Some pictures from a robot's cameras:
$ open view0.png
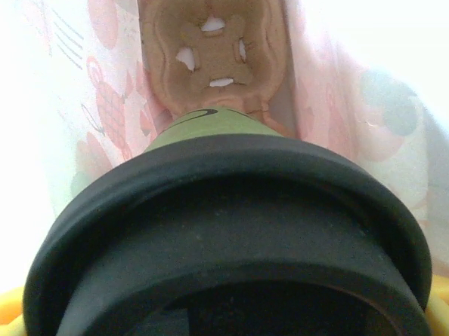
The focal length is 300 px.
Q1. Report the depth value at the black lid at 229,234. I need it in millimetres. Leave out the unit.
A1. 48

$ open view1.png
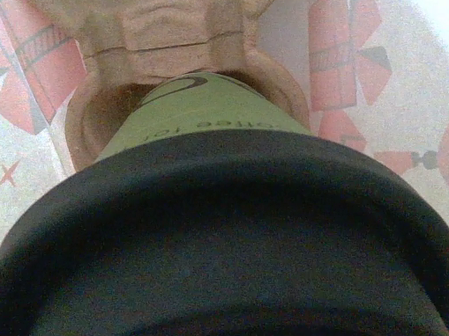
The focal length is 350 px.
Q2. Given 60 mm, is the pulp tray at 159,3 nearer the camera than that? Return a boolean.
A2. false

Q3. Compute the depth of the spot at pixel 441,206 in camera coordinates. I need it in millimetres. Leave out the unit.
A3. 208

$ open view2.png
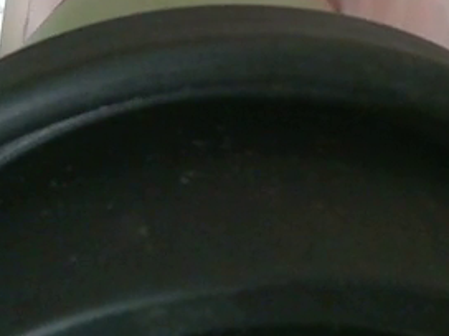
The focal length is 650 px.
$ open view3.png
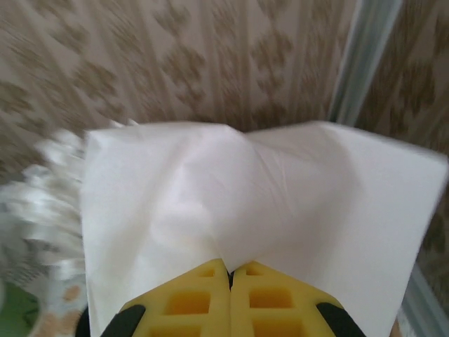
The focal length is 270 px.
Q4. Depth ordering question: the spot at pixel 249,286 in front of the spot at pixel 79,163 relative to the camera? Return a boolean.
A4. true

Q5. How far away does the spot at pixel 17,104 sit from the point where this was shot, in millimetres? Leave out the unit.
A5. 442

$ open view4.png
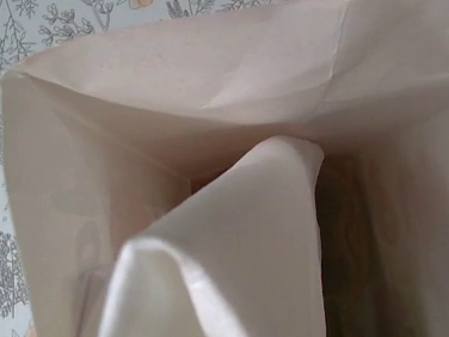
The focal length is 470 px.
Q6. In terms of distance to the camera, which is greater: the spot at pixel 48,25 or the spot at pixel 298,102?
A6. spot at pixel 48,25

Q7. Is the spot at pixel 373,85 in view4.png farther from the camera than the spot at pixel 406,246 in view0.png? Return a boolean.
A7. true

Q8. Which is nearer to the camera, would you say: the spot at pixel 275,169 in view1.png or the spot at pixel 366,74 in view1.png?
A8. spot at pixel 275,169 in view1.png

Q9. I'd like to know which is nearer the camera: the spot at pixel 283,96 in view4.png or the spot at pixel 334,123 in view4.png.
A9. spot at pixel 283,96 in view4.png

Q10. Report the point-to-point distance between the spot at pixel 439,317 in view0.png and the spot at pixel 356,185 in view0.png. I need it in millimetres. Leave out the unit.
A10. 34

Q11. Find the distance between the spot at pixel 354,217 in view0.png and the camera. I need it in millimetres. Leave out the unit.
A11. 62

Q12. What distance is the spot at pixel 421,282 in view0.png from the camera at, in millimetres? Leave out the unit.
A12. 66

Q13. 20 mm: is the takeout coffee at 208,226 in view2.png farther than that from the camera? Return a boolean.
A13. true

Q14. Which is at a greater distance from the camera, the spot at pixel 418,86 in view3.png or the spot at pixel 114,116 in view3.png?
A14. spot at pixel 114,116 in view3.png

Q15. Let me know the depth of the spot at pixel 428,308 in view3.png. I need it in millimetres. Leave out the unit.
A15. 347

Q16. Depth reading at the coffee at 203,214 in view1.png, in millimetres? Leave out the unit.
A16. 54

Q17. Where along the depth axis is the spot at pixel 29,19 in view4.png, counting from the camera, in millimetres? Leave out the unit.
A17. 349

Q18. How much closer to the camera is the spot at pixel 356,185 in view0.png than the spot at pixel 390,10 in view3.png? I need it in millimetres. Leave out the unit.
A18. 312

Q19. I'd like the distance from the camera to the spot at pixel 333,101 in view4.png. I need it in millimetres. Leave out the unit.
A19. 114

